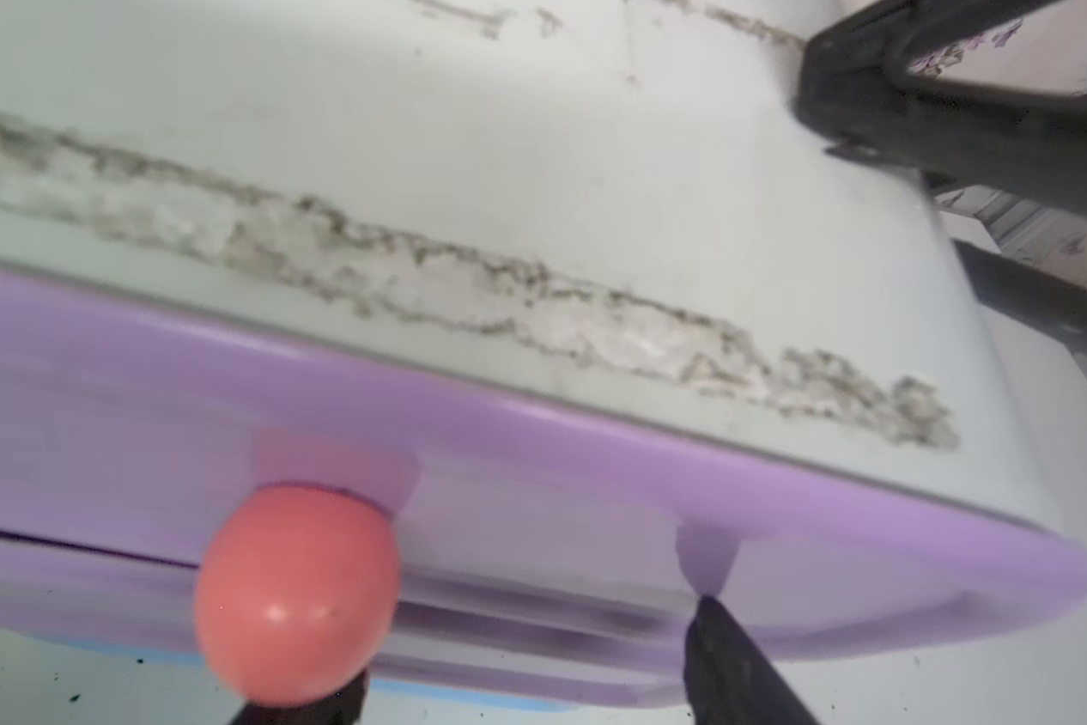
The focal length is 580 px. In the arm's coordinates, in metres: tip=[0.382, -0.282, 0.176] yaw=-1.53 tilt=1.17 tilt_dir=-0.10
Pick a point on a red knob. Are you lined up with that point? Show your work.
Red knob: pixel (295, 596)
Where the gripper would land, going straight down: (524, 627)
Gap right in the image ~ -0.035 m
Gap up in the image ~ -0.005 m (measured in the arm's xy plane; from this camera angle, the point appears above the landing spot)
Image right, in the arm's axes = (cos(yaw), sin(yaw)) = (cos(-1.53), sin(-1.53)) = (0.041, -0.999)
Image up, in the arm's axes = (-sin(yaw), cos(yaw)) = (0.999, 0.041)
Move = gap right * image right + gap up * image up = -0.035 * (0.041, -0.999) + (-0.005) * (0.999, 0.041) = (-0.006, 0.035) m
New position = tip + move = (0.382, -0.282) + (-0.006, 0.035) = (0.376, -0.247) m
Length of the move = sqrt((-0.006)**2 + 0.035**2) = 0.036 m
Lined up (within 0.02 m)? 0.036 >= 0.02, so no
